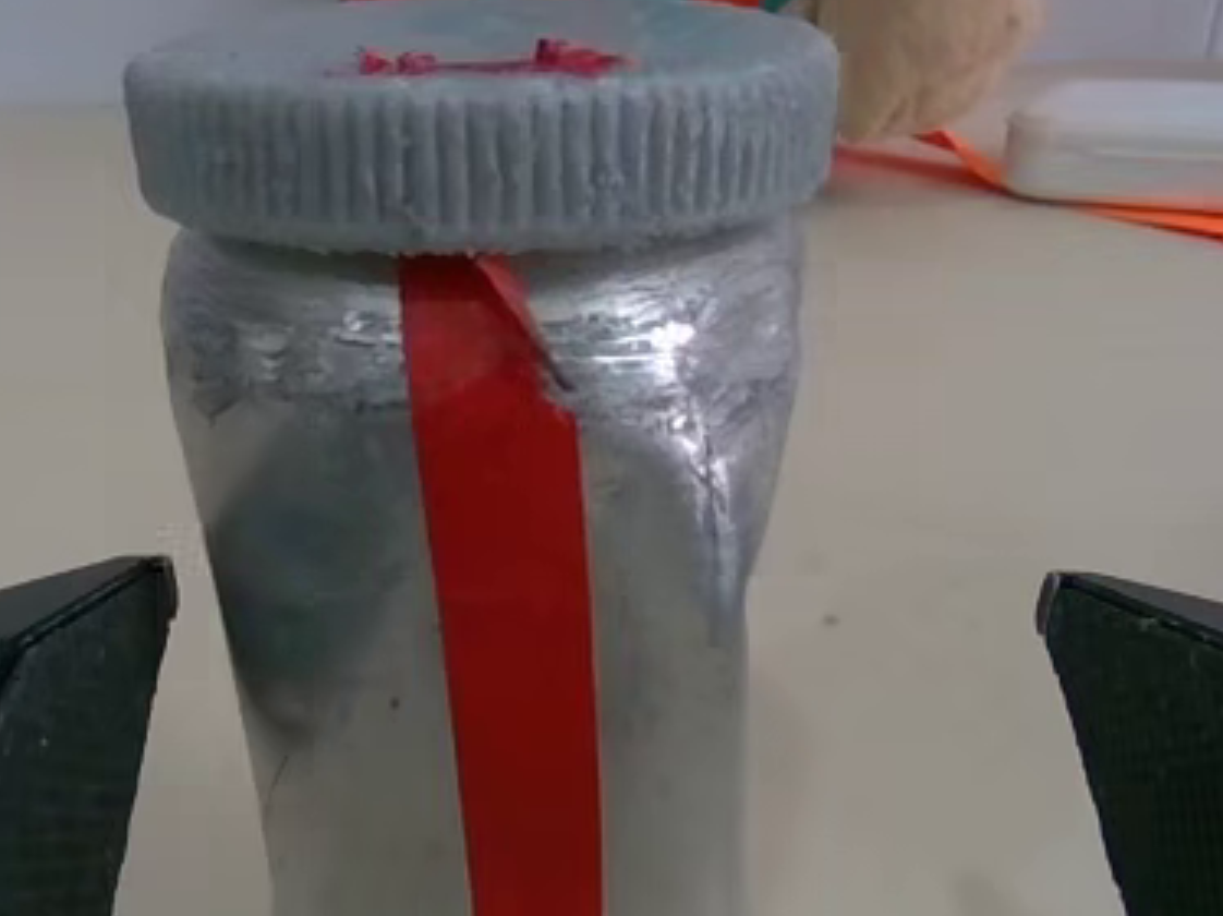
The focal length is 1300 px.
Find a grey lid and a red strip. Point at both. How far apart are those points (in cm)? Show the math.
Grey lid: pixel (266, 139), depth ≈ 7.5 cm
Red strip: pixel (498, 449), depth ≈ 7.7 cm
Gap in the image plane ≈ 2.2 cm
Depth gap = 7.7 − 7.5 = 0.2 cm
Distance = √(gap in the image plane² + depth gap²) = √(2.2² + 0.2²) = 2.2 cm
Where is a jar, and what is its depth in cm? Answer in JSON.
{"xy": [482, 325], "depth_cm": 7.6}
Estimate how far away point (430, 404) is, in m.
0.078
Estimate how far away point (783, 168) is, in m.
0.078
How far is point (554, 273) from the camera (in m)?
0.075
